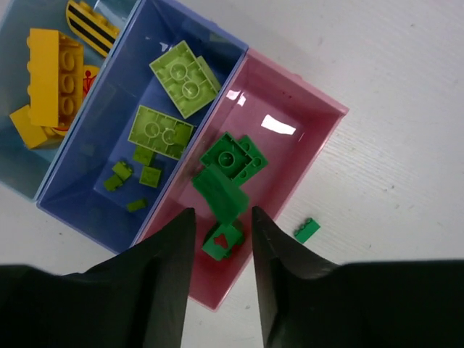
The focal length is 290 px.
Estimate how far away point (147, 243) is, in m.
0.096
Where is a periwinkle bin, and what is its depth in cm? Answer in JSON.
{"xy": [75, 196], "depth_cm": 23.4}
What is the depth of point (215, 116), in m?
0.197
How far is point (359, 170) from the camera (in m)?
0.257
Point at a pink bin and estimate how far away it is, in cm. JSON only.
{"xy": [268, 105], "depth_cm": 25.1}
